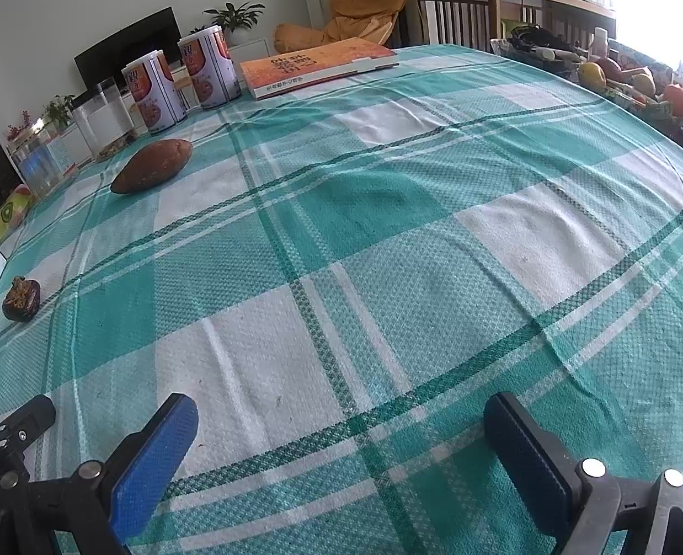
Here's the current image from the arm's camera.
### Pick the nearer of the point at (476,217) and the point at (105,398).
The point at (105,398) is closest.

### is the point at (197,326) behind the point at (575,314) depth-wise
yes

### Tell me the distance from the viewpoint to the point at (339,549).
Around 8 cm.

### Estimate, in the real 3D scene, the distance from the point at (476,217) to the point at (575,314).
Close to 8 cm.

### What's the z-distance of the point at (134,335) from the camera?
Roughly 16 cm.

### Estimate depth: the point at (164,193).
It's 26 cm away.

